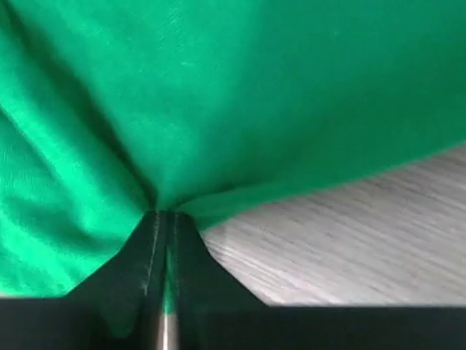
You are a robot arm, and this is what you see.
Left or right: where is the green cloth at (76, 36) relative to the jaws?
left

From the tips of the fingers, how far forward along the approach axis is the green cloth at (76, 36)? I need it in centimetres. Digits only.
2.7

